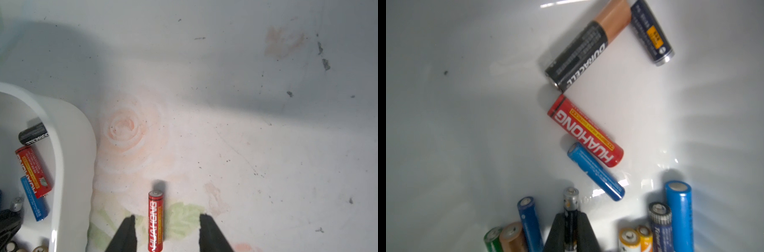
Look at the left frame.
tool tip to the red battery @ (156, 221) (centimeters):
8.5
